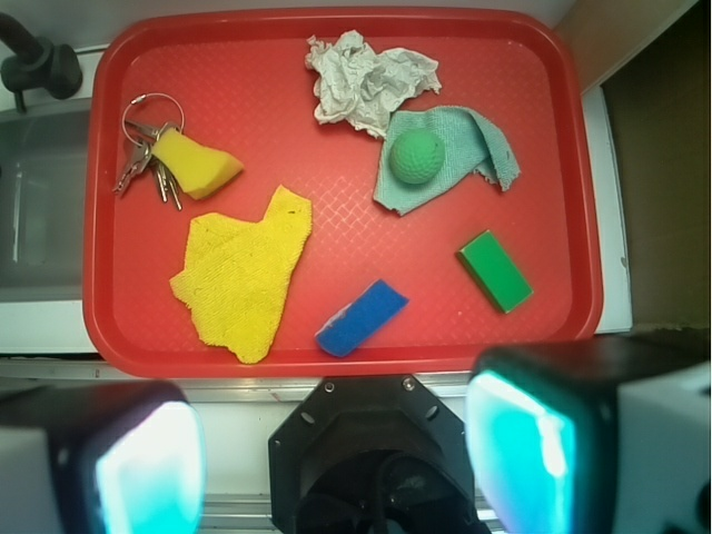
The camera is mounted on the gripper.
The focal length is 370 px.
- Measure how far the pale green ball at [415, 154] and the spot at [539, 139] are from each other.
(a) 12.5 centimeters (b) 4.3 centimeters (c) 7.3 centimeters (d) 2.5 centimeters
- (a) 12.5 centimeters
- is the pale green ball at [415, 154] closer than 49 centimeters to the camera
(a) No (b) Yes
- (b) Yes
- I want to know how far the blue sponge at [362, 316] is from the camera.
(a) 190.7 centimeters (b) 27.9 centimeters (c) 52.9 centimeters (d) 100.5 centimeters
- (b) 27.9 centimeters
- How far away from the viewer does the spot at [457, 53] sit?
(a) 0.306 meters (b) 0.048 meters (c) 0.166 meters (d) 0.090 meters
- (a) 0.306 meters
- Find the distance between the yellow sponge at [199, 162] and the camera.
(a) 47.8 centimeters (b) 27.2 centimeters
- (b) 27.2 centimeters
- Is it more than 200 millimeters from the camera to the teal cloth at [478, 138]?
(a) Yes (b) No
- (a) Yes
